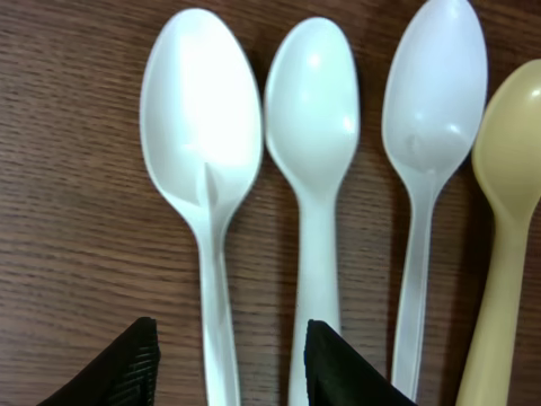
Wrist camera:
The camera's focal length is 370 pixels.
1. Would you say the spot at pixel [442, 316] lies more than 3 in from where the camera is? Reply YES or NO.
YES
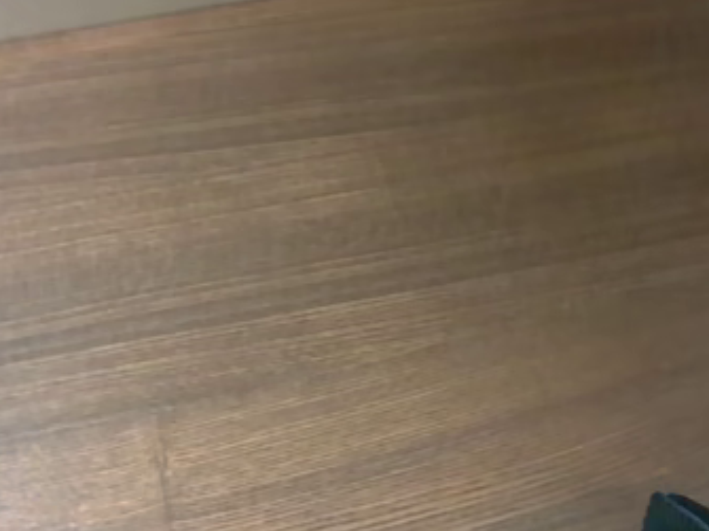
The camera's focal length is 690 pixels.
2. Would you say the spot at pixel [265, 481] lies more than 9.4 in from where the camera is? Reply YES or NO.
YES
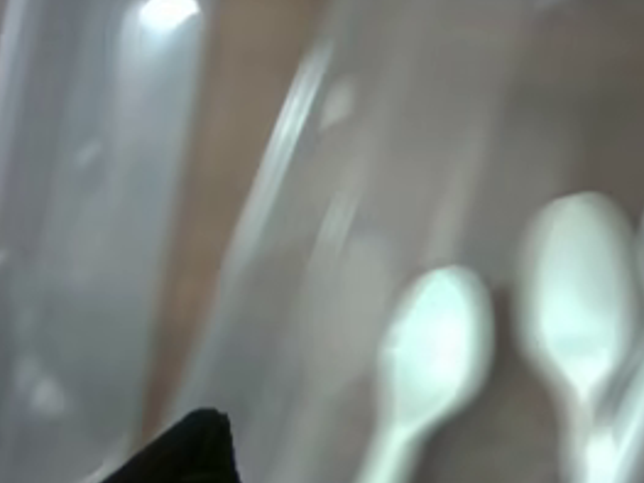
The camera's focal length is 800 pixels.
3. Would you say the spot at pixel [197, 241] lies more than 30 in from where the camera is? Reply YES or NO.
NO
